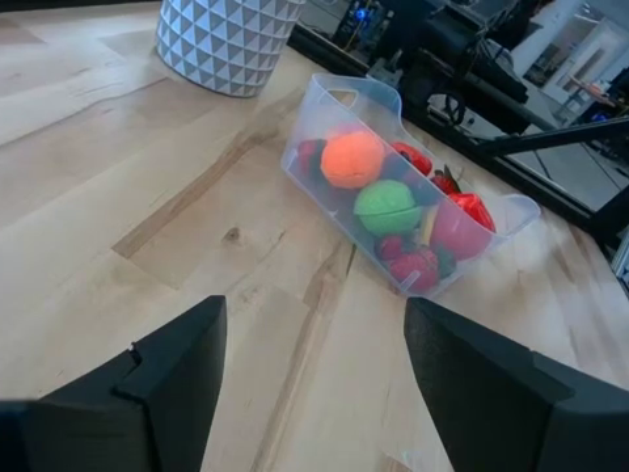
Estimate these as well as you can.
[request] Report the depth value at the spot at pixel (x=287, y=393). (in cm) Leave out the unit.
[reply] 18.4
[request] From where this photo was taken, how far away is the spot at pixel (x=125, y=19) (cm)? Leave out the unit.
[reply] 33.3
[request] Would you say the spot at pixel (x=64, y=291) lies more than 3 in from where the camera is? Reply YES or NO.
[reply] YES
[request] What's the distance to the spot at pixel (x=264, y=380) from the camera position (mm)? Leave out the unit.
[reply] 183
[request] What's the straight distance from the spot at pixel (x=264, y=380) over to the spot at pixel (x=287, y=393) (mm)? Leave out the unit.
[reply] 12
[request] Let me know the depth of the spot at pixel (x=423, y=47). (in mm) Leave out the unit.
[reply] 622
